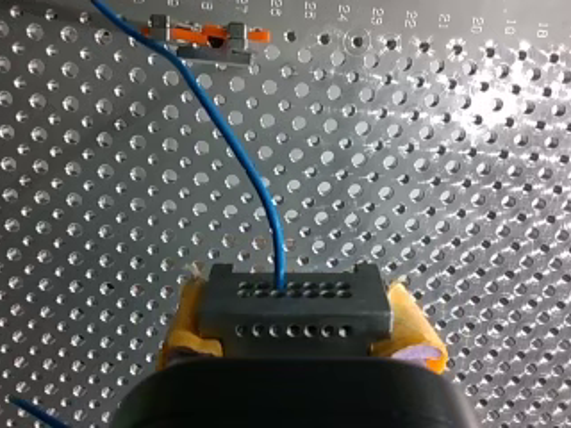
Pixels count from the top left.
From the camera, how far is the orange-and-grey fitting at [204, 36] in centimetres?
17.4 cm
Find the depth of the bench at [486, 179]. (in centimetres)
34.9 cm
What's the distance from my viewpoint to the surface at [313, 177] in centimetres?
34.5 cm
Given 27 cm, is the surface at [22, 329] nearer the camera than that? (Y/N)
N
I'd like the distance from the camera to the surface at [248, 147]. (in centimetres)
33.9 cm
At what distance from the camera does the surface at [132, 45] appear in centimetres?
32.4 cm
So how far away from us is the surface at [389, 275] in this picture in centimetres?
36.4 cm
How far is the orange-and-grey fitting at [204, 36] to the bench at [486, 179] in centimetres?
23.6 cm
